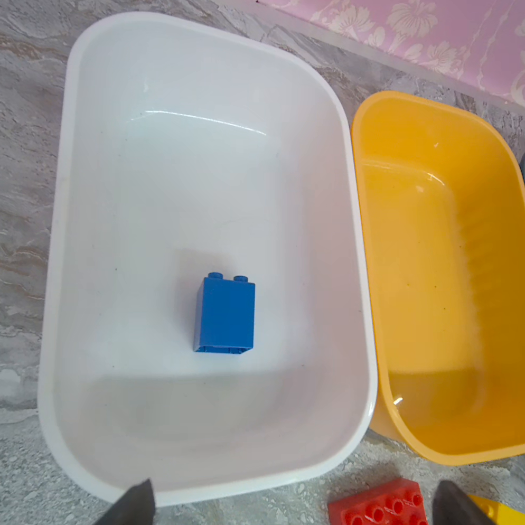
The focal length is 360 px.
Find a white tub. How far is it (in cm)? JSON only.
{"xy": [175, 151], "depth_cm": 25.6}
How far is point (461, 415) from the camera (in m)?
0.292
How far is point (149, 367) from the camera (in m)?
0.219
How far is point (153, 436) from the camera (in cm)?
21.1
